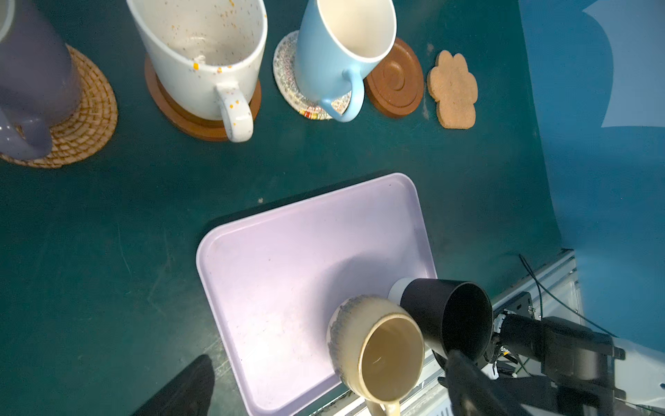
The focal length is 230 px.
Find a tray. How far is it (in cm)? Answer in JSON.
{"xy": [282, 263], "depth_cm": 28.0}
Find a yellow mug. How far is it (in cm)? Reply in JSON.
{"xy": [382, 360], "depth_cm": 28.0}
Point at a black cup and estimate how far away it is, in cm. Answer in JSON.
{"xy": [442, 312], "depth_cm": 25.7}
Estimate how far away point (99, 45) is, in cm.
21.7
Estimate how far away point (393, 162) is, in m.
0.353
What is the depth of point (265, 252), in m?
0.272
